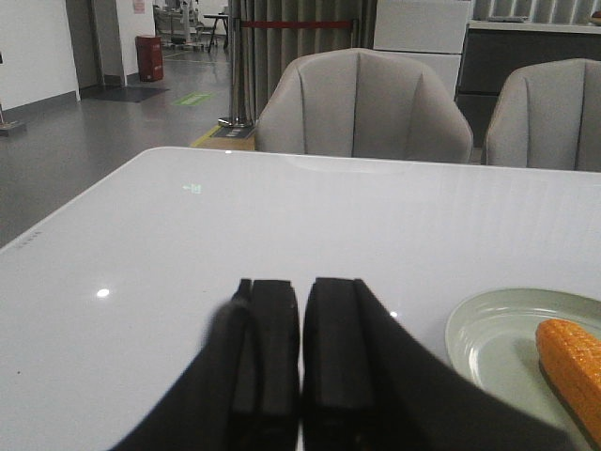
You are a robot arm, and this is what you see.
Which one is more in the foreground, the point at (x=232, y=427) or the point at (x=530, y=274)?
point at (x=232, y=427)
Quick one: depth of the point at (x=411, y=306), in centimeters? Just the number.
43.5
In terms of depth, which comes first from the camera: the point at (x=244, y=299) or the point at (x=168, y=304)?
point at (x=244, y=299)
Need depth of the point at (x=579, y=285) from the camera. Use centimeters. Just the number.
48.2
Is the point at (x=448, y=320) out past 16 cm from the camera? True or false?
true
